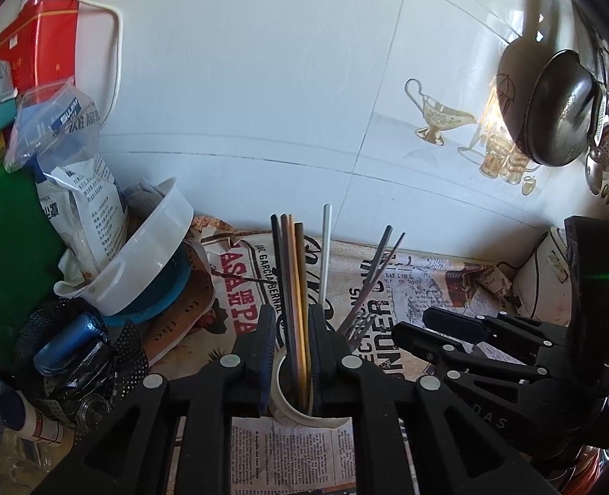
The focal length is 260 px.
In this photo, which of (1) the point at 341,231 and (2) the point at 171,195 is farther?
(1) the point at 341,231

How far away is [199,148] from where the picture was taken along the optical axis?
1.002ft

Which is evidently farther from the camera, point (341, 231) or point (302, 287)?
point (341, 231)

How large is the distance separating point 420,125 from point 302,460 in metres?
0.447

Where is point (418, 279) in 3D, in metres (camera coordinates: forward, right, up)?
(0.473, 0.228, -0.063)

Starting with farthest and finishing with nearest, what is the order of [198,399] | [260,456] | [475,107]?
[475,107]
[260,456]
[198,399]

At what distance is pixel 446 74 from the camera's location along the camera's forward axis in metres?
0.241

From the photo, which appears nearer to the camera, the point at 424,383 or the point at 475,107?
the point at 424,383

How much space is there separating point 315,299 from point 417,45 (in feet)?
1.289

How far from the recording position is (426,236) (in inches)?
17.24

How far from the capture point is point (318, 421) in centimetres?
18.3

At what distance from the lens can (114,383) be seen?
196 mm

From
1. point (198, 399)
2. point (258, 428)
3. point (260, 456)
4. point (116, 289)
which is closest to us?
point (198, 399)

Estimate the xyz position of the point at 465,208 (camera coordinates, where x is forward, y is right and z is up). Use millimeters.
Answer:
(396, 296, 71)

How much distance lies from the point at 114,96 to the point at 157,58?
83 millimetres

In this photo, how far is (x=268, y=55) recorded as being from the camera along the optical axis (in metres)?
0.230

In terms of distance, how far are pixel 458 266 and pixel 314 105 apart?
406 millimetres

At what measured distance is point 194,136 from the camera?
0.959 feet

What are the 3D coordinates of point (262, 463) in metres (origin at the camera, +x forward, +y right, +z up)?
(0.206, -0.044, -0.241)

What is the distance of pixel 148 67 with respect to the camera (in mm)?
213

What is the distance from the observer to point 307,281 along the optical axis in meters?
0.414

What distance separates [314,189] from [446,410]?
0.339 meters

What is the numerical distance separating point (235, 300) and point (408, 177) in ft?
1.041
